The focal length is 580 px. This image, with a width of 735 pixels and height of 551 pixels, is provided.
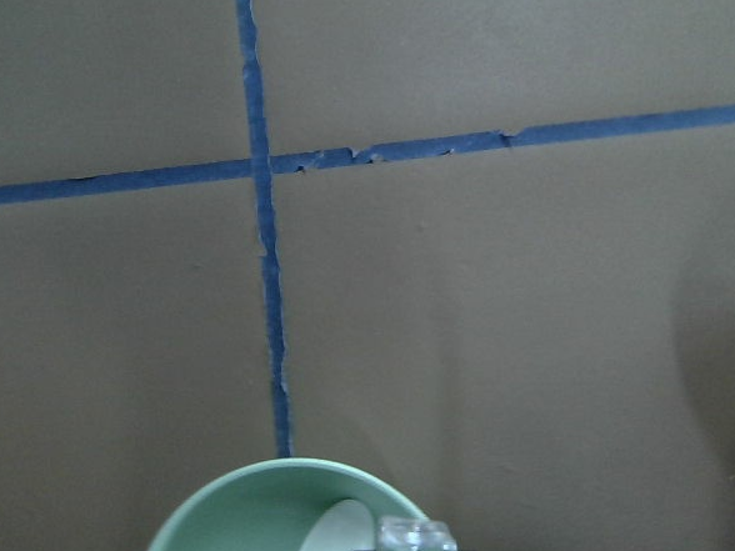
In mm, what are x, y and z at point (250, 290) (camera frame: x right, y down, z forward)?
(-60, 8, 297)

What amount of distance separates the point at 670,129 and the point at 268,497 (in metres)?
0.270

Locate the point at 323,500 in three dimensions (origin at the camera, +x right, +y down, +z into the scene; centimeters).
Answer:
(-2.1, 10.5, 26.9)

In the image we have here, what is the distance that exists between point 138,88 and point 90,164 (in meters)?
0.048

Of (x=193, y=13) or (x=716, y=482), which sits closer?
(x=716, y=482)

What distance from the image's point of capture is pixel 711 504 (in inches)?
10.97

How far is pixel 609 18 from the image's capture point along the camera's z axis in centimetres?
30.6

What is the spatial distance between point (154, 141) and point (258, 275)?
0.299 ft

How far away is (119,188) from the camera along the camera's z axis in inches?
11.99

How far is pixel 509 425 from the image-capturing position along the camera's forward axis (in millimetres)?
286

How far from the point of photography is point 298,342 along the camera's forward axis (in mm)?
293

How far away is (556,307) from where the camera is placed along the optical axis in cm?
29.1

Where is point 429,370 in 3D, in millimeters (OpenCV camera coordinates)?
(31, 48, 290)

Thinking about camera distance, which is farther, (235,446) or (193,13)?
(193,13)

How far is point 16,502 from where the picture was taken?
290mm

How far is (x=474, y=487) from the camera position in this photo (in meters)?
0.283

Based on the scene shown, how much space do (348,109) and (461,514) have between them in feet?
0.699

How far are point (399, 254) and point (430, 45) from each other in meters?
0.113

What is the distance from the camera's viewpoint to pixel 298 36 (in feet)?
1.015

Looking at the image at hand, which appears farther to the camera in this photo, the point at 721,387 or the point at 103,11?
the point at 103,11

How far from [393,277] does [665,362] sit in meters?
0.141
